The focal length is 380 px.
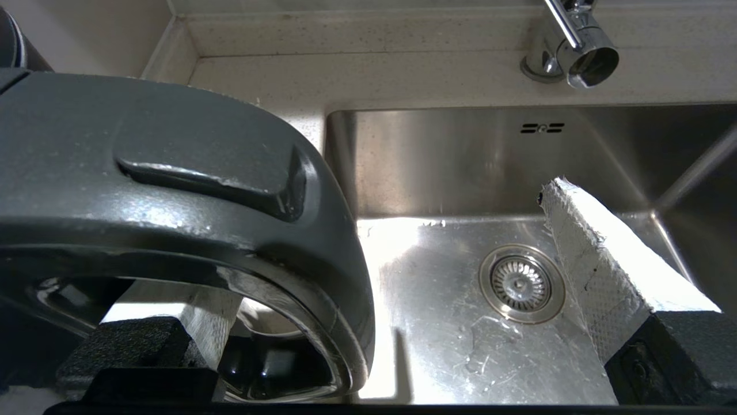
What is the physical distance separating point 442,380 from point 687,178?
1.371 ft

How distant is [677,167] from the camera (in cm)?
47.7

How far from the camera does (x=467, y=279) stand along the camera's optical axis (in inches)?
20.02

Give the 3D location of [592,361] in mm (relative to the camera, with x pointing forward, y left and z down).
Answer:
(445, -268, 181)

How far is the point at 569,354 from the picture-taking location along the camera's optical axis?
1.465 ft

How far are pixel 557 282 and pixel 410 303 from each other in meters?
0.201

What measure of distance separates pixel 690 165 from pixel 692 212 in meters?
0.072

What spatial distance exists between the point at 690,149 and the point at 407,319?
40.4 centimetres

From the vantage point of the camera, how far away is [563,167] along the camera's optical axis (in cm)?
46.8

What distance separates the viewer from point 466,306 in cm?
48.8

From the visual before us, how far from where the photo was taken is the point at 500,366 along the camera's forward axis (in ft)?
1.472

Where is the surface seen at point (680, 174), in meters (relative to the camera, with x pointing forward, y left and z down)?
(0.488, -0.410, -0.048)

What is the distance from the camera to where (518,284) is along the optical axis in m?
0.503

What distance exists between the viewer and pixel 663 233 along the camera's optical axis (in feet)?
1.791

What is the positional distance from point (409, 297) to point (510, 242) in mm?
168

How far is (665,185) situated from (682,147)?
7.7 centimetres

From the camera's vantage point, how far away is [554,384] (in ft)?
1.425

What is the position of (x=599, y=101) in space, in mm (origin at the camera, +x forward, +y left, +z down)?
(417, -259, -123)
